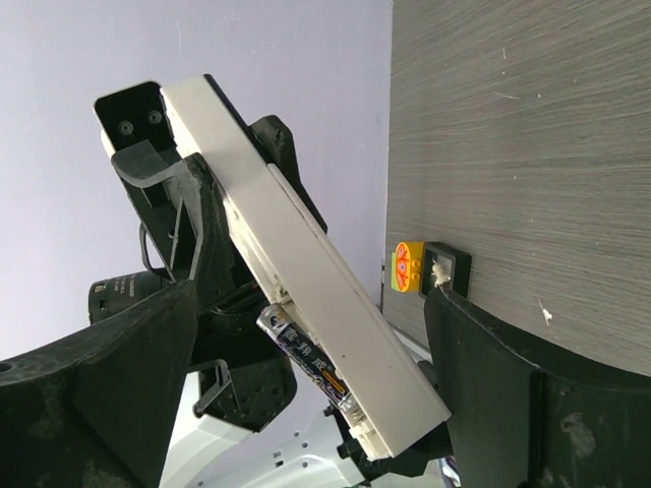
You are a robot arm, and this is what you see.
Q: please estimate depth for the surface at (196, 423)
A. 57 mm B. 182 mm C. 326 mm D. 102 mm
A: C
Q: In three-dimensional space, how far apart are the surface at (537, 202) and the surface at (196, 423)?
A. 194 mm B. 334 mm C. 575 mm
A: B
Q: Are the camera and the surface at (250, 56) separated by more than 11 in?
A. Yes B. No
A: A
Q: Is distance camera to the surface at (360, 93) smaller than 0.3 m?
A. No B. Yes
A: A
